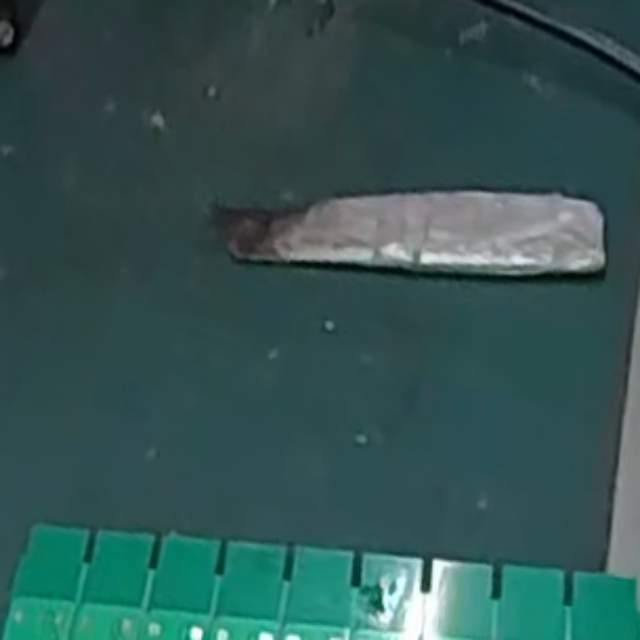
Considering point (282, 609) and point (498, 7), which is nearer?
point (282, 609)

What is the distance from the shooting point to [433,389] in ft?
1.088

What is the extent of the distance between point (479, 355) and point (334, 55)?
11.6 cm

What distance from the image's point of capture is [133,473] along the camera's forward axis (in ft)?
1.046

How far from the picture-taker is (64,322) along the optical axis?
350 millimetres

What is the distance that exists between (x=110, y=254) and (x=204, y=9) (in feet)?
0.327

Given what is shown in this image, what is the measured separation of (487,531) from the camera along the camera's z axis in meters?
0.310

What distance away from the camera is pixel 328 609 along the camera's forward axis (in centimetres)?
28.4

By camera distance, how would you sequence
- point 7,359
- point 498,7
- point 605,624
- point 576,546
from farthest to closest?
point 498,7 → point 7,359 → point 576,546 → point 605,624

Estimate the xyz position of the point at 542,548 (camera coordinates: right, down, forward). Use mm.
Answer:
(48, 49, 310)

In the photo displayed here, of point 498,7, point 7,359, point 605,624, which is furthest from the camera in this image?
point 498,7

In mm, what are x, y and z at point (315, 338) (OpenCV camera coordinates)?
(-1, 5, 342)

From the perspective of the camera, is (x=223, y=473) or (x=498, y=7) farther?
(x=498, y=7)

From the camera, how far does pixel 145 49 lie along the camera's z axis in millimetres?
412

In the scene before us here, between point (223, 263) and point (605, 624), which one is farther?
point (223, 263)

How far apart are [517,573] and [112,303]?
0.125 m

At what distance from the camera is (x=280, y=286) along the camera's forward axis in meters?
0.353

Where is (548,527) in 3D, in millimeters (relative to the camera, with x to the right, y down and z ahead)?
(49, 45, 311)

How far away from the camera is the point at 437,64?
1.329 feet

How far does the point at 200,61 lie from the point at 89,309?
9.5 cm

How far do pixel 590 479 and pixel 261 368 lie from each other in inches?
3.15

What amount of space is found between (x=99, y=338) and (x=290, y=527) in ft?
0.237

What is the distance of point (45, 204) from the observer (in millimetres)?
376
